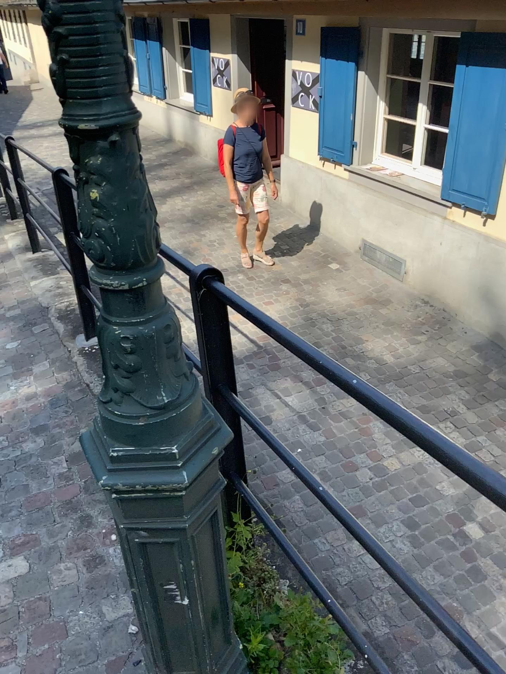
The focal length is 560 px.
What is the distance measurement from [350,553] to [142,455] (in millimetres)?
2460

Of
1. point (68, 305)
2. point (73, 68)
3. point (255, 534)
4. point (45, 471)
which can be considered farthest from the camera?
point (68, 305)

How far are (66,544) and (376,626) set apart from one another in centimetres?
162

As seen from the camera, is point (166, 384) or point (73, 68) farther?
point (166, 384)

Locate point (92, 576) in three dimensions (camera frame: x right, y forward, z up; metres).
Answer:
(-0.52, 1.79, -0.77)

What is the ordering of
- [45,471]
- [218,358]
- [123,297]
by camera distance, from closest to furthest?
[123,297] → [218,358] → [45,471]

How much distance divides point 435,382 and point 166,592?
3.63 m

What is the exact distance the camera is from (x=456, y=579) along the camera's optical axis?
2941 mm

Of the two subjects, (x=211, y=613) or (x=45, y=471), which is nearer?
(x=211, y=613)

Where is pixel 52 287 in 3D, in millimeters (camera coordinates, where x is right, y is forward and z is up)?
(-1488, 4145, 356)

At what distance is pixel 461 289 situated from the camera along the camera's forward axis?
4840 mm

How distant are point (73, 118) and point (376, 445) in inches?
135

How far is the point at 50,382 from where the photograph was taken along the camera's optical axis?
2928mm

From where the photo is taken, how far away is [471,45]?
4223 millimetres

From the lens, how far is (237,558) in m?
1.68

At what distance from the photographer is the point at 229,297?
1342mm

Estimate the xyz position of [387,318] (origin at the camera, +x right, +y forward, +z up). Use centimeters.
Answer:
(118, 495, 15)

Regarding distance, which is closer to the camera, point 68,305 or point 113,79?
point 113,79

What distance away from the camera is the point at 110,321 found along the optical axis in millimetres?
833

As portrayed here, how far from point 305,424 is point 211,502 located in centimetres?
287

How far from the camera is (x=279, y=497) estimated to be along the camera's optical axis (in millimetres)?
3430

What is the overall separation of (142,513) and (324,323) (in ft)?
13.5

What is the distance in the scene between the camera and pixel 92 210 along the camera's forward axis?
75cm
